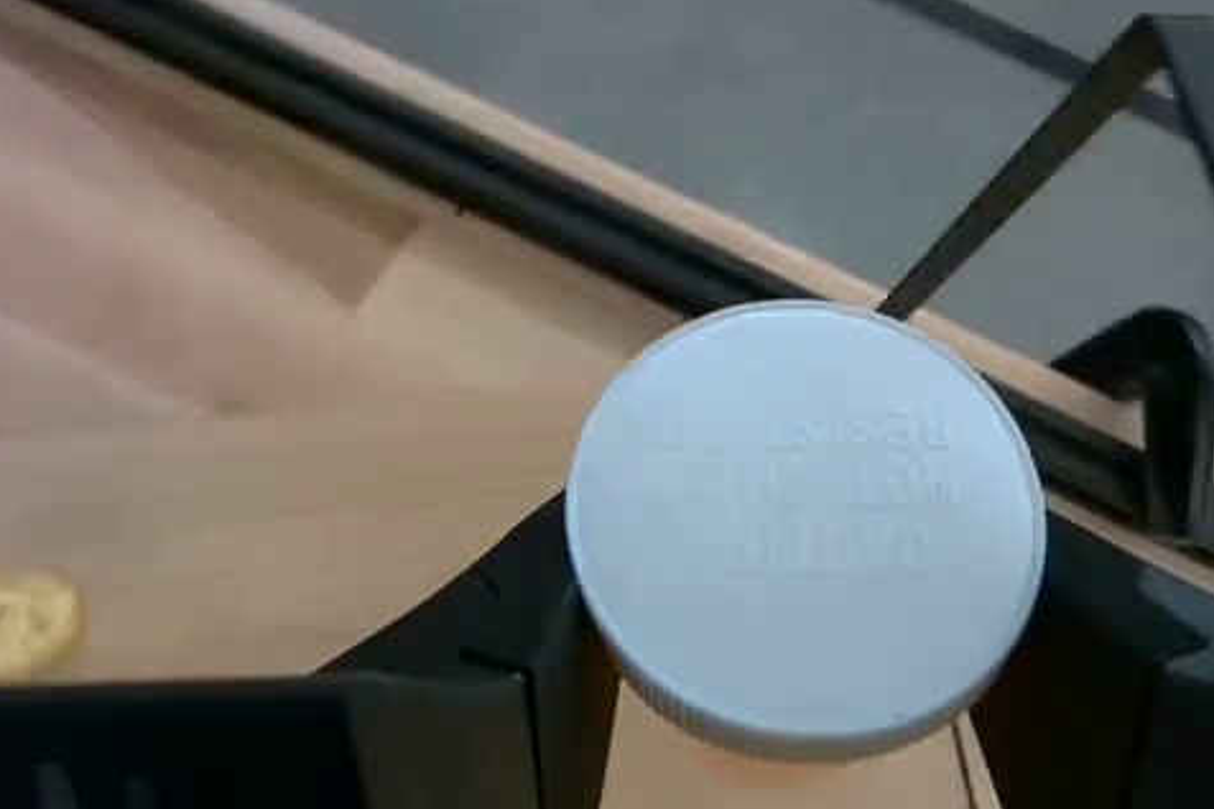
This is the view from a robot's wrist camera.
Query: gripper aperture needed for the white cap? Report lengths in centimetres.
Result: 4 centimetres
Query: Guess how far the white cap is from the lens. Report lengths in centimetres.
Result: 7 centimetres
